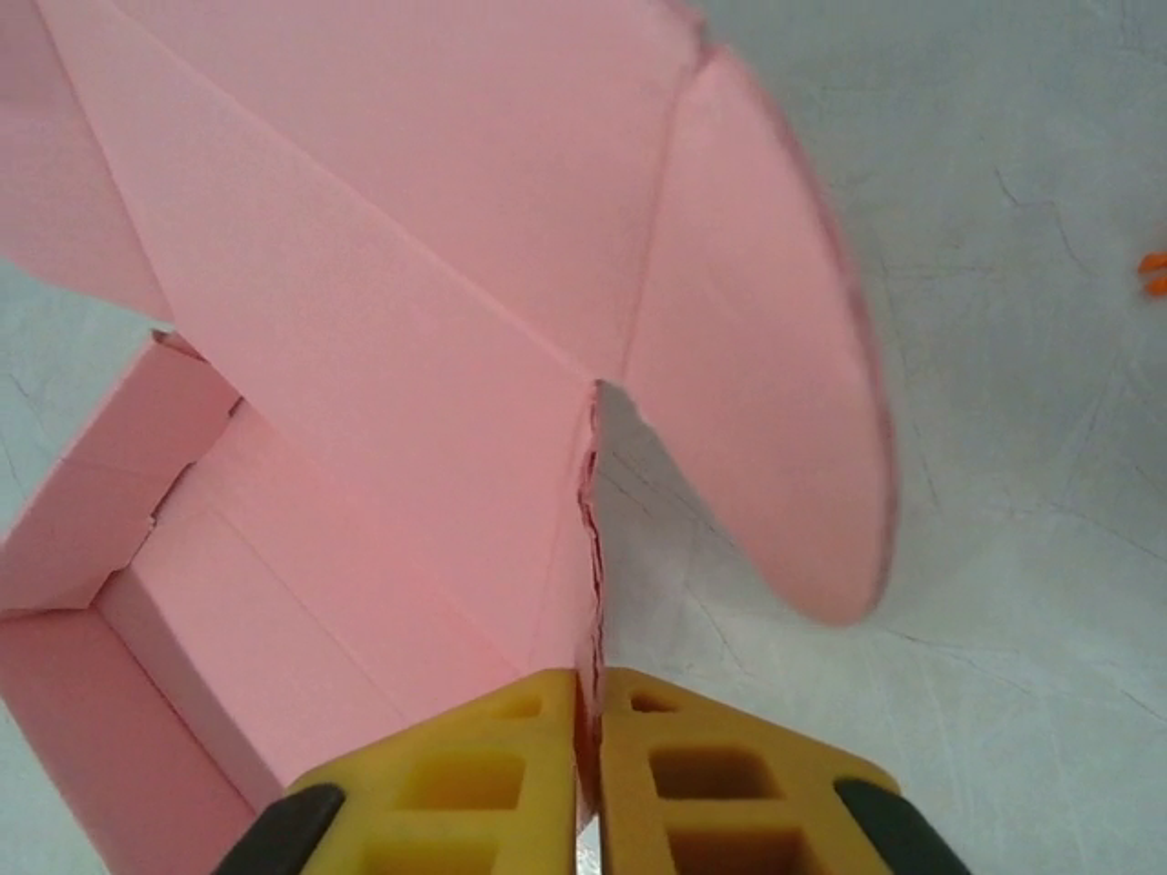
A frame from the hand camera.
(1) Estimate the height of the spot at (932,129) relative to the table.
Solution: 0.0cm
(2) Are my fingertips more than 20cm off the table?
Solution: No
